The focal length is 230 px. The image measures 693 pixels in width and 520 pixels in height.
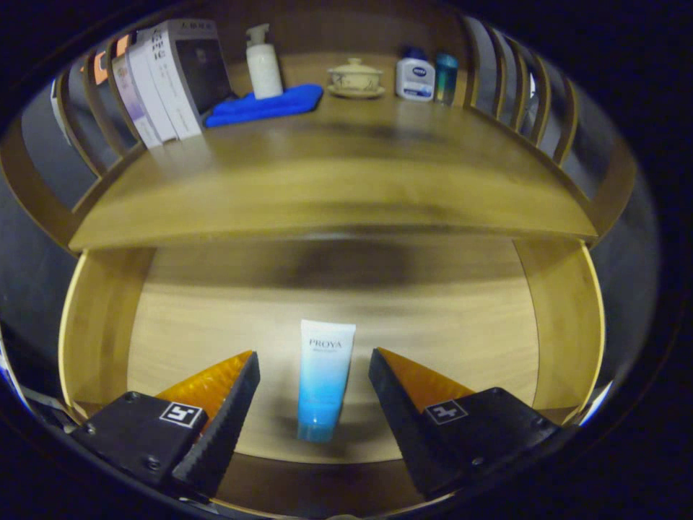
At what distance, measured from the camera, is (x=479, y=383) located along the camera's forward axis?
0.541ft

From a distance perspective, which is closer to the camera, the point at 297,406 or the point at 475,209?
the point at 475,209

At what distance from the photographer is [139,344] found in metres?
0.169

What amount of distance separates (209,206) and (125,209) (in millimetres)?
104

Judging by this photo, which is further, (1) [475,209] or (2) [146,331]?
(2) [146,331]

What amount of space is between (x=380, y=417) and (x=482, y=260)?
217mm

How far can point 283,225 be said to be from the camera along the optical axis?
110mm

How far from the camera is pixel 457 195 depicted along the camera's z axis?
0.128 m

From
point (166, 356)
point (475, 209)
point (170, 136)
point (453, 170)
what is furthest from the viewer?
point (170, 136)

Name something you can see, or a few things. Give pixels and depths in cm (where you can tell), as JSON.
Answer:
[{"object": "saucer", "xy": [356, 94], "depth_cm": 24.9}, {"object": "open wooden drawer", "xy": [104, 325]}, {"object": "folded blue cloth", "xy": [266, 107], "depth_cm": 20.5}]

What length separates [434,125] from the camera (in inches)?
8.23

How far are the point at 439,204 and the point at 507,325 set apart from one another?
0.606 ft

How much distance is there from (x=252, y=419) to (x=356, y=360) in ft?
0.384

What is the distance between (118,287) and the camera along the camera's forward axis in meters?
0.163

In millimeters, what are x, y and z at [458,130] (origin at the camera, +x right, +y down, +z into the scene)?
(139, -174, 208)

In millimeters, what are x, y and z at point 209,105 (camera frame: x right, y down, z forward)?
(-175, -248, 202)

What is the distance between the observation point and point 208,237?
0.109 m

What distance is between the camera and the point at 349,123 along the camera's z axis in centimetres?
19.1
